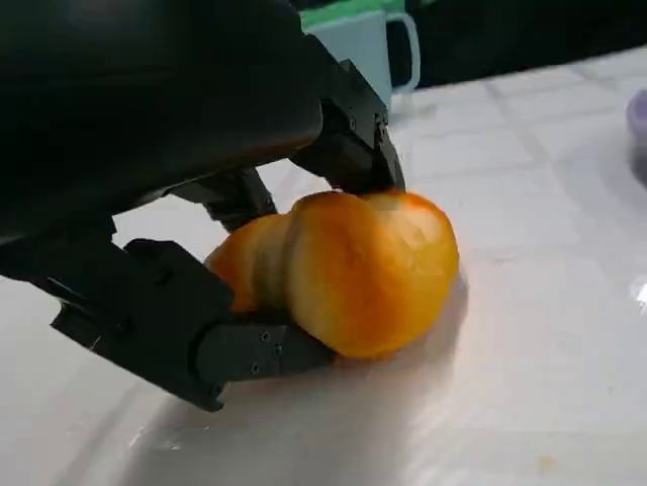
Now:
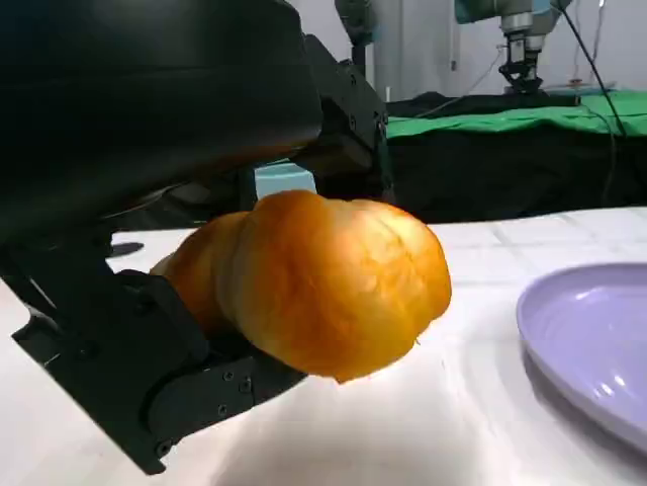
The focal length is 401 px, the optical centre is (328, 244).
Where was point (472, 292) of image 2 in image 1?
[568, 127]
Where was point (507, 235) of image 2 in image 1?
[603, 73]
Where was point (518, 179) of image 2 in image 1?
[609, 19]
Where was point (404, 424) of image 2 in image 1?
[512, 240]
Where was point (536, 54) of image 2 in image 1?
out of view
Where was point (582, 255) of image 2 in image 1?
out of view
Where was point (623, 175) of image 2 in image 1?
out of view
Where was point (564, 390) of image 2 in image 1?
out of view
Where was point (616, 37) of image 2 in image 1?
out of view
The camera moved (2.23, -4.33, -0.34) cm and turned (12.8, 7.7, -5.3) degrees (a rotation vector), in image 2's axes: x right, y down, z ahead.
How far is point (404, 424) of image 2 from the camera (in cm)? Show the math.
Same point in image 1: (512, 240)
Lens distortion: small
Without the rotation = (512, 240) rotated by (-12.8, -7.7, 5.3) degrees = (450, 343)
Parallax in y = 343 − 424 = -81 px
Pixels from centre = 343 − 244 = 99 px
Depth = (focal length × move down − pixels from centre × move ahead) / parallax = (401 × (-4.33) − 99 × (-0.34)) / (-81) = (-1736.33 − (-33.66)) / (-81) = -1702.67 / (-81) = 21.0 cm
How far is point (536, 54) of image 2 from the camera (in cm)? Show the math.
Same point in image 1: out of view, so can't triangulate
Depth ≈ 107.8 cm
